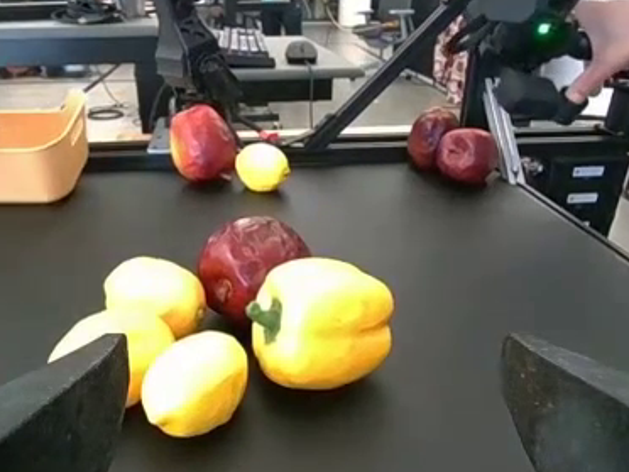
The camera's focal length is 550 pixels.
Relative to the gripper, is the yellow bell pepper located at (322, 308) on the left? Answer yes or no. no
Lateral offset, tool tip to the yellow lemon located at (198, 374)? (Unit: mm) Estimate: 48 millimeters left.
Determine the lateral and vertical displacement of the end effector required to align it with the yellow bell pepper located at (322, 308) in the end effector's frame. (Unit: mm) It's 19 millimeters right and 72 millimeters down in the gripper's frame.
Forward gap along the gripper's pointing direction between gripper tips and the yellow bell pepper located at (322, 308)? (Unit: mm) Still 179 millimeters.
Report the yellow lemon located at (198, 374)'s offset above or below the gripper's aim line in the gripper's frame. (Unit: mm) The TCP, moving up or down in the tool frame to center on the yellow lemon located at (198, 374), needs to go 100 millimeters down.
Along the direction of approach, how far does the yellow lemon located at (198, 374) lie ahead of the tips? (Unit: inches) 6 inches more.
